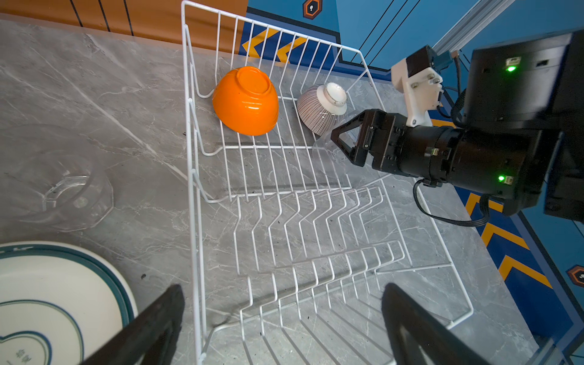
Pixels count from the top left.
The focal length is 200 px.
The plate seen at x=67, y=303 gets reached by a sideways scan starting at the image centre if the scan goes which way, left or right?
left
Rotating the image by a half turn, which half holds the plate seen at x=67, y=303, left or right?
right
